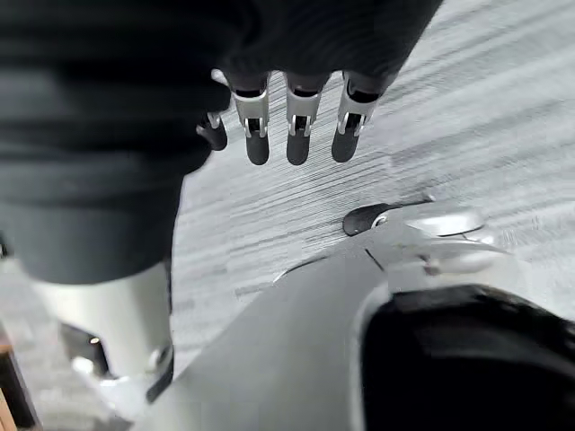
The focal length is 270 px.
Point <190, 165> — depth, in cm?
Seen from the camera, point <190, 165> lies at a depth of 5.8cm.
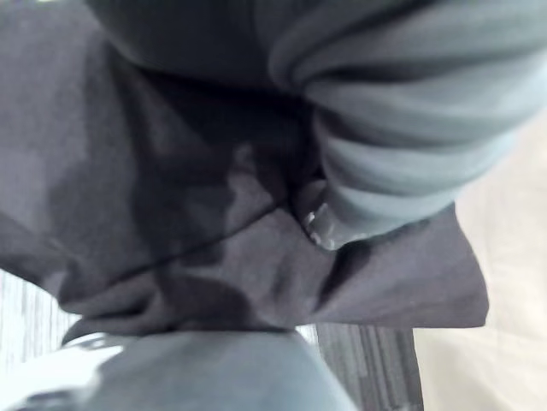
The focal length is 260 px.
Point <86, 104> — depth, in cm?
Seen from the camera, point <86, 104> lies at a depth of 10.9cm.
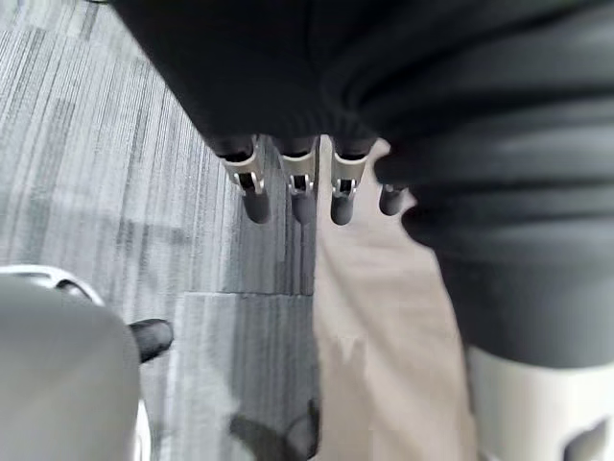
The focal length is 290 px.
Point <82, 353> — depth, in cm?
Seen from the camera, point <82, 353> lies at a depth of 16.1cm.
